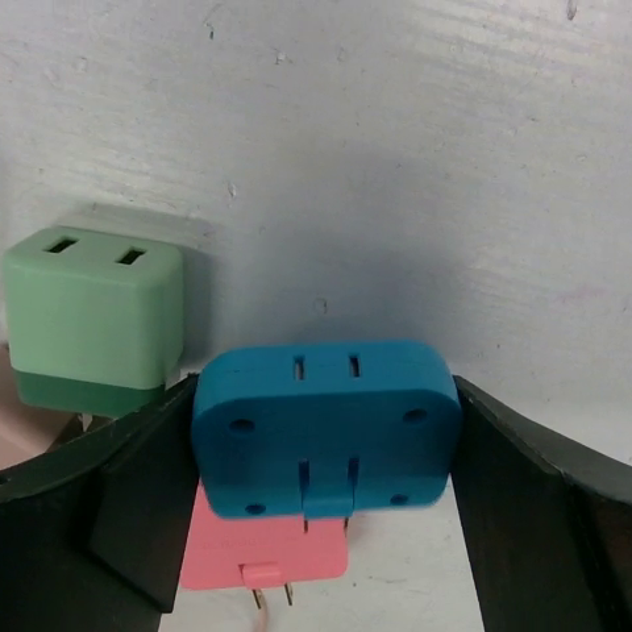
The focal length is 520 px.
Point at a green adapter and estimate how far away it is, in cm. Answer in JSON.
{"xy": [95, 299], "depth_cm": 12.3}
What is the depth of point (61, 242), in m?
0.130
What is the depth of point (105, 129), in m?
0.128
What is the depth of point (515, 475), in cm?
9.1
